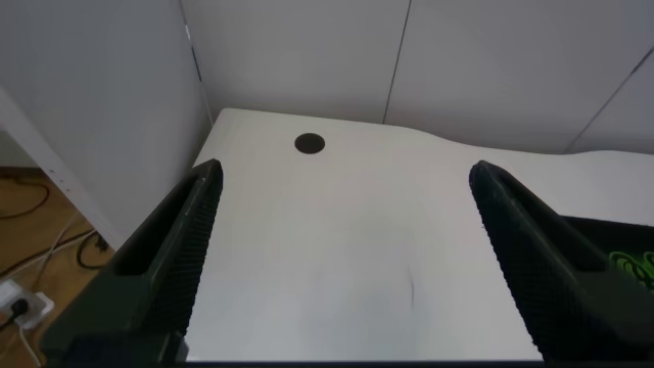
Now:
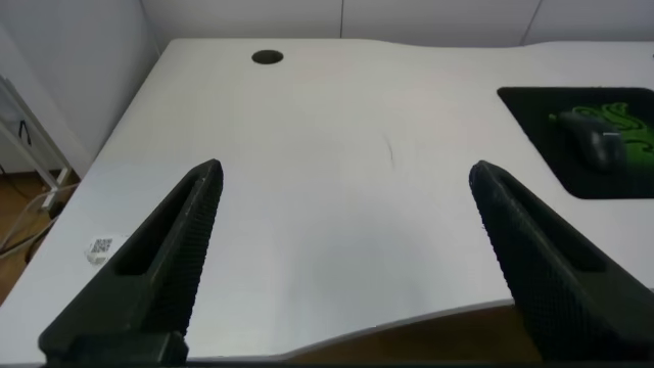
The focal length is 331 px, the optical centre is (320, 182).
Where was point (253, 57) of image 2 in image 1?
[296, 142]
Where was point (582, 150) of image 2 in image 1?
hidden
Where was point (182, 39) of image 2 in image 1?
[233, 109]
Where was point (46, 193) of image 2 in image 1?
hidden
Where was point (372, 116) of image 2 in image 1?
[401, 237]
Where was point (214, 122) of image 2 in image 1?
[252, 226]
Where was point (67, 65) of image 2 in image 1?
[131, 187]
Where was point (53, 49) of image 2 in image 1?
[121, 180]
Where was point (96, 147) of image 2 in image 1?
hidden
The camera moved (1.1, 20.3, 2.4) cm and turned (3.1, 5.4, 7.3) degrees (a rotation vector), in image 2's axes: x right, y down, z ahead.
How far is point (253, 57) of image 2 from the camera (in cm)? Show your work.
Same point in image 1: (296, 142)
Lens distortion: small
Without the rotation = (296, 142) rotated by (-3.1, -5.4, -7.3) degrees = (261, 165)
Shift in y = 165 - 57 = 108 px
Pixels from centre = 165 - 182 = -17 px
Depth = (focal length * move down - pixels from centre * move ahead) / shift = (331 * 20.3 - (-17) * 2.4) / 108 = (6719.3 - (-40.8)) / 108 = 6760.1 / 108 = 62.6 cm
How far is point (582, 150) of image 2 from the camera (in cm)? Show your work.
Same point in image 1: hidden, so can't triangulate
Estimated depth ≈ 44.2 cm
